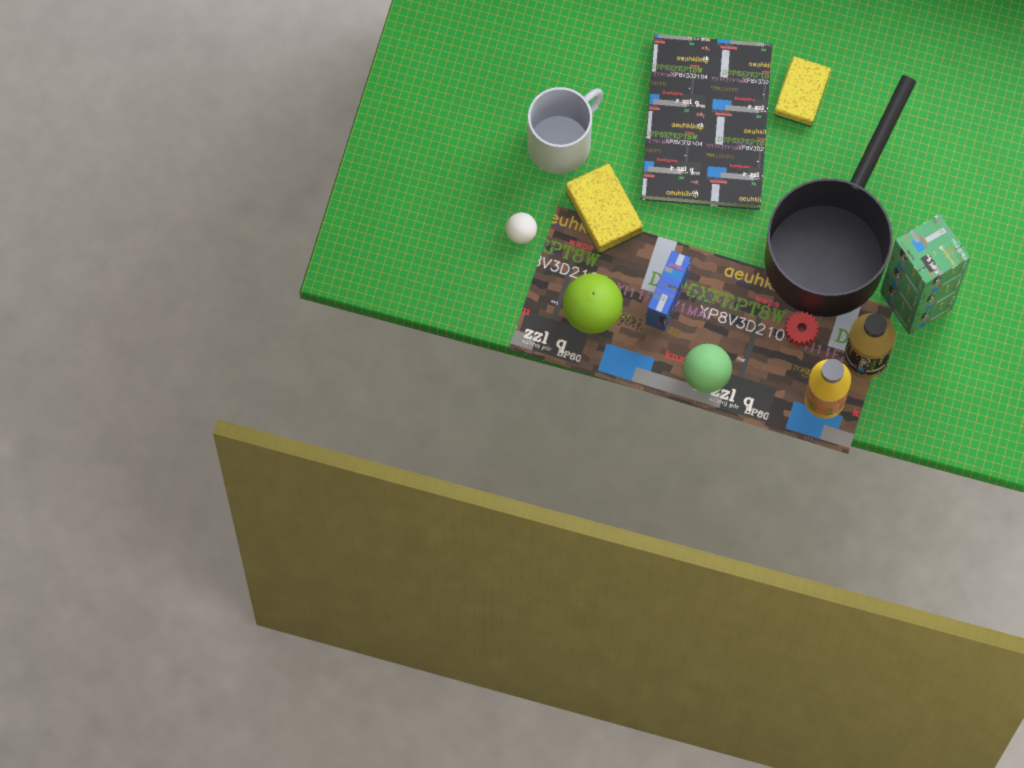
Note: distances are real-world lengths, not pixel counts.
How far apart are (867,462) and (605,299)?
0.880 meters

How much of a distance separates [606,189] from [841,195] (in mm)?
323

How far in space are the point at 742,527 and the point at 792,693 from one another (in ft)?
1.969

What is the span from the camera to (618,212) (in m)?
5.276

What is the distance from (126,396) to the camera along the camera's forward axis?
234.50 inches

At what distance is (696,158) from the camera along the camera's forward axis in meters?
5.318

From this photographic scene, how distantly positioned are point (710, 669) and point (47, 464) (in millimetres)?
1184

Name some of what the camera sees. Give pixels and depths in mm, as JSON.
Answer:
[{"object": "box", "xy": [668, 291], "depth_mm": 5202}, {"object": "bottle", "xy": [869, 345], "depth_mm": 5136}]

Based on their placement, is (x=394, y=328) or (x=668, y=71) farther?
(x=394, y=328)

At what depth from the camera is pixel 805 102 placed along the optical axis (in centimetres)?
534.0

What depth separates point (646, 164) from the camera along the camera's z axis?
17.436ft

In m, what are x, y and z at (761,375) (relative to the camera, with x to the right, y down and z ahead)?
(0.341, -0.012, 5.240)

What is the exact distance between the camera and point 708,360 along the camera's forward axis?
517.6 centimetres

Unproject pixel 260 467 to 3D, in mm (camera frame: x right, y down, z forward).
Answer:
(-328, 109, 5004)

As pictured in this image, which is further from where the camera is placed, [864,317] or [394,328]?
[394,328]

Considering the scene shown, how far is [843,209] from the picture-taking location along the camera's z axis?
5.312 metres

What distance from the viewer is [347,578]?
5.423 meters
